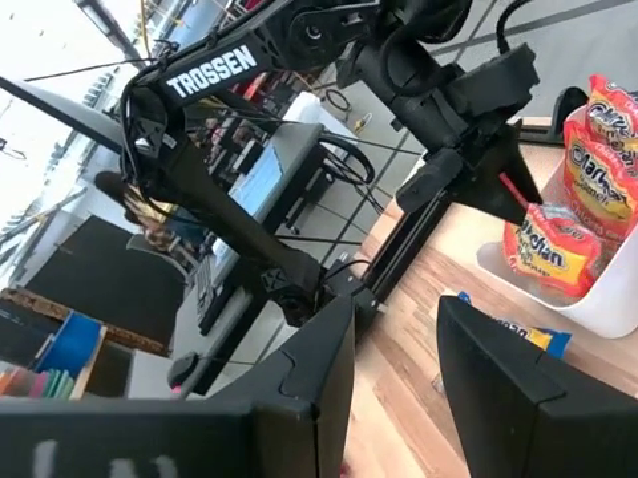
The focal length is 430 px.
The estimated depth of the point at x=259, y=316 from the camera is 1.06 metres.
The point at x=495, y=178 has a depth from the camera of 0.34 metres.
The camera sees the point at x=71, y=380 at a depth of 2.24 metres.
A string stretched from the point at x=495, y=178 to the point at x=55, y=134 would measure 4.30 metres.
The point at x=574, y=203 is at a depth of 0.38 metres.
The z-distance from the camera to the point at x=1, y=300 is 3.16 metres.
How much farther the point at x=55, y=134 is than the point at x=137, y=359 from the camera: 0.97 metres.
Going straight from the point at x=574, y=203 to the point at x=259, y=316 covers 0.81 metres.
